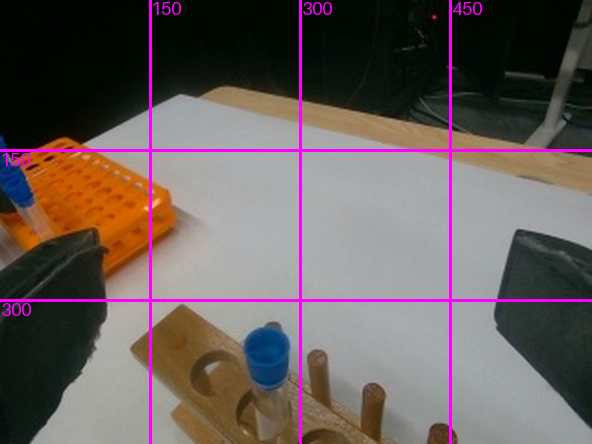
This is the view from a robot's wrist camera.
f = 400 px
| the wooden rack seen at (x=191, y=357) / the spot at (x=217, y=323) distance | 12.2 cm |
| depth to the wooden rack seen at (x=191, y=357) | 18.4 cm |
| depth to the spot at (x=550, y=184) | 42.4 cm |
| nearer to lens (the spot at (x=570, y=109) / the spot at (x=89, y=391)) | The spot at (x=89, y=391) |
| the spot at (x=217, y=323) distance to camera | 30.4 cm |
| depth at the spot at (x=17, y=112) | 95.1 cm |
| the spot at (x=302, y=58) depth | 160.2 cm |
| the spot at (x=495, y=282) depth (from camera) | 31.1 cm |
